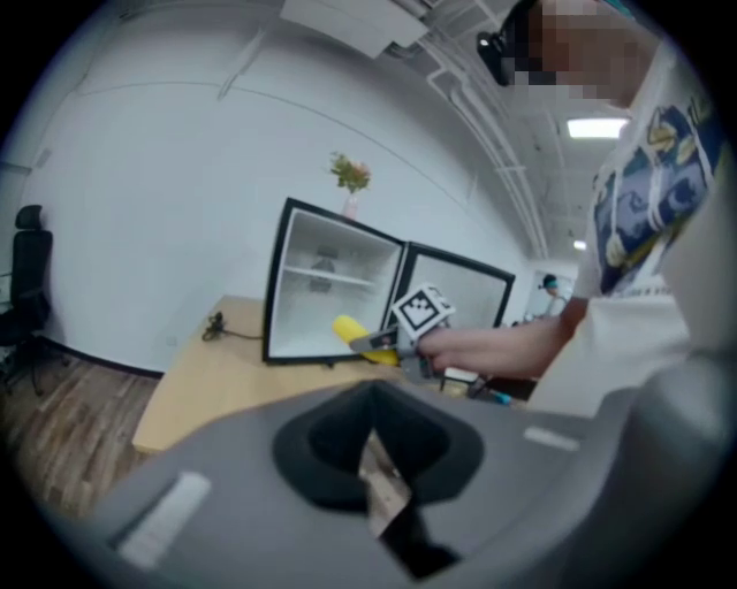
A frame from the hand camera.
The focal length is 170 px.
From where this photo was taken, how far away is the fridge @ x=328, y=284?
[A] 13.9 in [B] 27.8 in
[B]
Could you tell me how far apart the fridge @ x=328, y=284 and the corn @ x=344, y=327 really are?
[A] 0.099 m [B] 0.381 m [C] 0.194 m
[B]
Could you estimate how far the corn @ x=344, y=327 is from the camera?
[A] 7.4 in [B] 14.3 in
[B]
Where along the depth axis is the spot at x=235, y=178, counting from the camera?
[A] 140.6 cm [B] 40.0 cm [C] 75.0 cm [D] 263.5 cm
[C]
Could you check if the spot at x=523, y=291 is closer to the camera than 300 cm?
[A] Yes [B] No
[B]
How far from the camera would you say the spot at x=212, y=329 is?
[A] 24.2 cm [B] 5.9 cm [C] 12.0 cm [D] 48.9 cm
[D]
